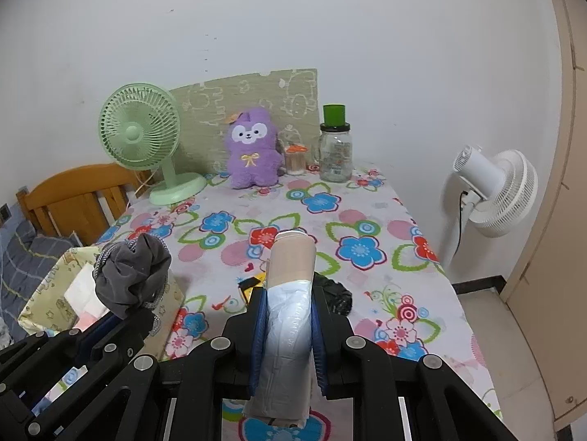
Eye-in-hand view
- To slide the plush toy toward the fan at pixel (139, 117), which way do I push it, left or right, from the camera's view? Return JSON.
- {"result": "left"}
- If the plush toy were stacked directly on top of the fan, which way would the plush toy have to shift sideways in the image: right or left? Return JSON.
- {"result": "left"}
